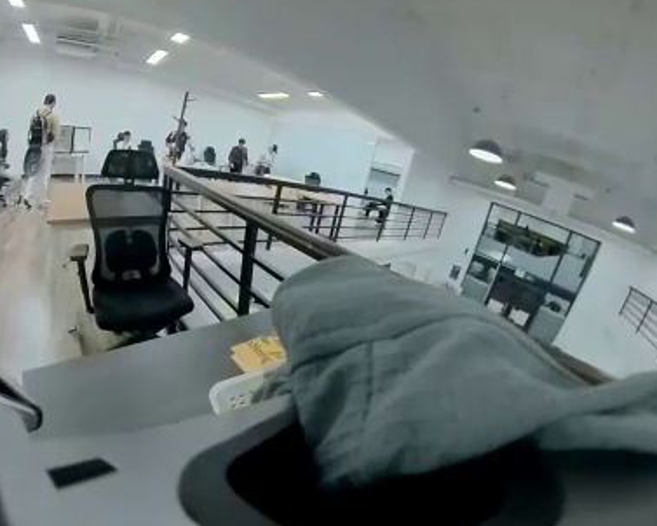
Relative to the camera, the surface at <276, 68> sits at a depth of 7.8 ft.
The distance from the camera to the surface at <295, 30> is 7.0 ft.
The camera's distance to the surface at <528, 101> comes out to 9.3 ft.
The depth at the surface at <577, 77> is 6.3 ft.
Of the surface at <504, 30> and the surface at <436, 96>, the lower depth value goes to the surface at <504, 30>.
The distance of the surface at <276, 68> from the surface at <417, 140> is about 9.0 ft.
The surface at <417, 140> lies at roughly 13.6 ft from the camera.
Between the surface at <436, 96> and the surface at <504, 30>, the distance is 5.2 ft.
